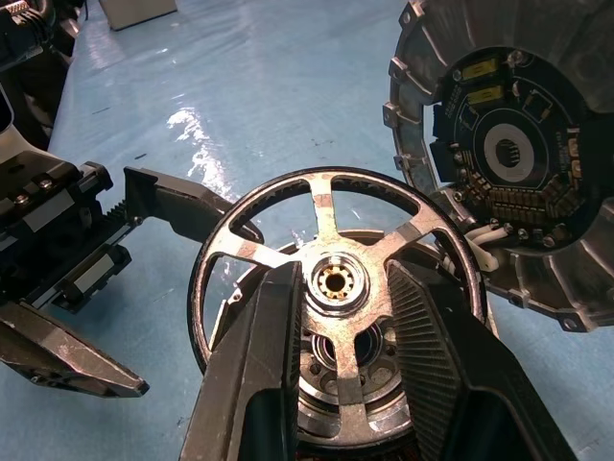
**Judging by depth only, is the spot at pixel 118,436 nearer to the viewer than the spot at pixel 435,267? Return JSON.**
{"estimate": false}

**For this photo, is the spot at pixel 212,122 or the spoked rotor located at 331,279 closer to the camera? Return JSON.**
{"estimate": "spoked rotor located at 331,279"}

**Determine the distance from the spot at pixel 212,122 to the spoked rotor located at 331,279. Give it in cm. Round it. Return JSON.**
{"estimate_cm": 25}

**Distance of the spot at pixel 31,367 from the lens? Give it in cm. Round it. Return JSON.**
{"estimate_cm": 11}

**How much depth separates the spot at pixel 75,131 from the spot at pixel 239,34? Give it in cm. Round it. Return JSON.**
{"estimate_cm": 11}

**Find the distance between the spot at pixel 599,141 and the camera. Give it in cm. Round it. Return JSON.**
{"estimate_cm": 7}

